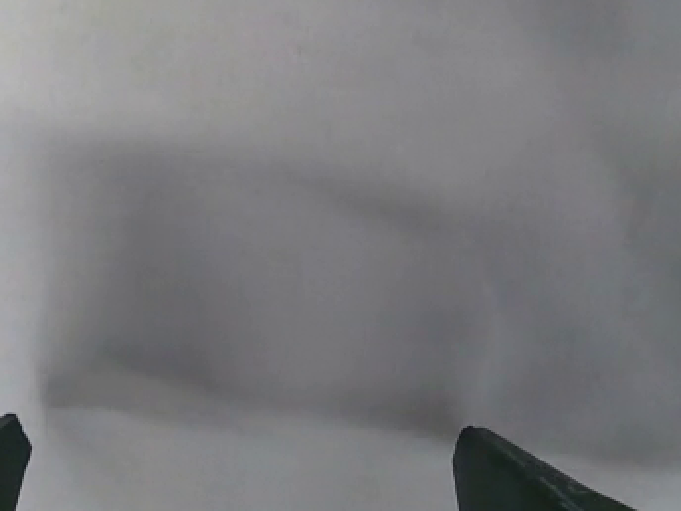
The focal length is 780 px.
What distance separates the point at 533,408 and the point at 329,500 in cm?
5.0

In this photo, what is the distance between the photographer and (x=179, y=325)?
14.5 centimetres

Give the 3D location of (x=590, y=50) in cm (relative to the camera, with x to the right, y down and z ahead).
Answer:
(3.5, -2.8, 11.5)

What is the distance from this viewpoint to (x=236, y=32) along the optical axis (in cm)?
11.6

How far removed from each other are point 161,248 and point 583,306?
0.242ft

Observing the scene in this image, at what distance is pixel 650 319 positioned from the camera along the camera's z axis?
13.8cm

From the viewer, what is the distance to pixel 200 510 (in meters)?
0.173

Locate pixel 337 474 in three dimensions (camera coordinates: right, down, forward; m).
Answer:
(-0.001, 0.047, 0.164)

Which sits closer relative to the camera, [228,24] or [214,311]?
[228,24]

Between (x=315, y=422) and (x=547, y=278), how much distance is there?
0.178ft

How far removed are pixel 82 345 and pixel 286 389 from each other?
41 mm

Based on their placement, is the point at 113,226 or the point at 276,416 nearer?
the point at 113,226

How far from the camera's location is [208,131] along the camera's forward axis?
0.406 feet

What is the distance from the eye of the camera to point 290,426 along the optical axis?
15.7 centimetres

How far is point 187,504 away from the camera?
17.2 centimetres

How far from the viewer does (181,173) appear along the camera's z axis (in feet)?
0.420

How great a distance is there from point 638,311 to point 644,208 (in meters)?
0.020

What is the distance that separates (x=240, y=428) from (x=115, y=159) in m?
0.063

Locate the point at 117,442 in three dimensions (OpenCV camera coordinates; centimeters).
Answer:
(-4.9, 4.1, 16.3)

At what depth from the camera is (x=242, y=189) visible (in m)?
0.129

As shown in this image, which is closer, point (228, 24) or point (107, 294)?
point (228, 24)
